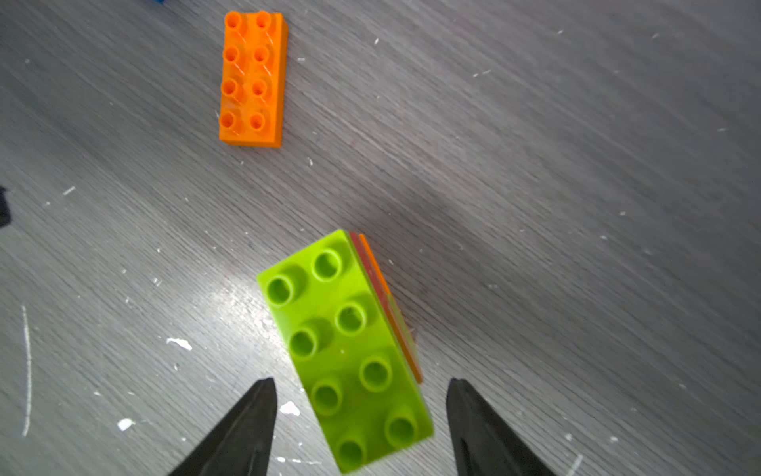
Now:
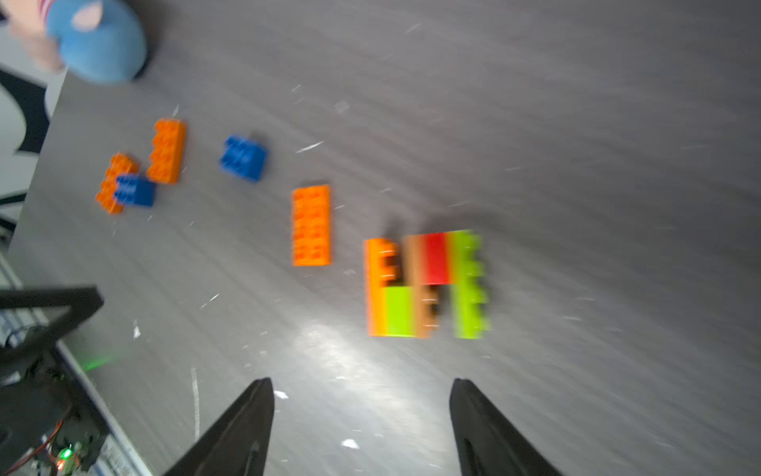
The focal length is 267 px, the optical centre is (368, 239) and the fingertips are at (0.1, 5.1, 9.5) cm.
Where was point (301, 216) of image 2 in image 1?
[235, 56]
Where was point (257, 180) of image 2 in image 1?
[160, 1]
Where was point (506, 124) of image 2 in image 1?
out of view
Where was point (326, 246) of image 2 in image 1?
[274, 115]
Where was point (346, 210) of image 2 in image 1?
[311, 65]
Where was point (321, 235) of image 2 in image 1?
[267, 94]
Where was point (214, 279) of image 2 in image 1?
[69, 160]
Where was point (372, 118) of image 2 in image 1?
out of view
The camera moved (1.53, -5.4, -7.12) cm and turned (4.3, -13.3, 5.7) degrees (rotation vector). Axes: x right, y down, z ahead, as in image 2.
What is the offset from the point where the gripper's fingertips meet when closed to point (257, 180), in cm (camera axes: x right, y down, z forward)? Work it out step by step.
Same point in image 1: (160, 1)
Lens distortion: small
Corrected for the turn = (160, 1) rotated by (-4.3, 13.3, -5.7) degrees = (237, 78)
Shift in y = 78 - 180 = -102 px
Pixels from centre = 78 - 239 = -161 px
Depth = (focal length * move down - pixels from centre * move ahead) / shift = (267 * (-5.4) - (-161) * (-7.12)) / (-102) = (-1441.8 - 1146.32) / (-102) = -2588.12 / (-102) = 25.4 cm
Right of the camera ≈ -10.6 cm
Down from the camera ≈ -5.2 cm
Offset = (right, down, depth) - fingertips = (-10.6, -5.2, 25.4) - (0.1, 5.1, 9.5) = (-10.7, -10.3, 15.9) cm
Is that point where the fingertips would close? no
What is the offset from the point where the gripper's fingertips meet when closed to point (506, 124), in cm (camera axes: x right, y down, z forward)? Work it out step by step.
Same point in image 1: out of view, so can't triangulate
Estimated depth ≈ 19.1 cm
Right of the camera ≈ 9.9 cm
Down from the camera ≈ -7.7 cm
Offset = (right, down, depth) - fingertips = (9.9, -7.7, 19.1) - (0.1, 5.1, 9.5) = (9.8, -12.8, 9.6) cm
Is that point where the fingertips would close? no
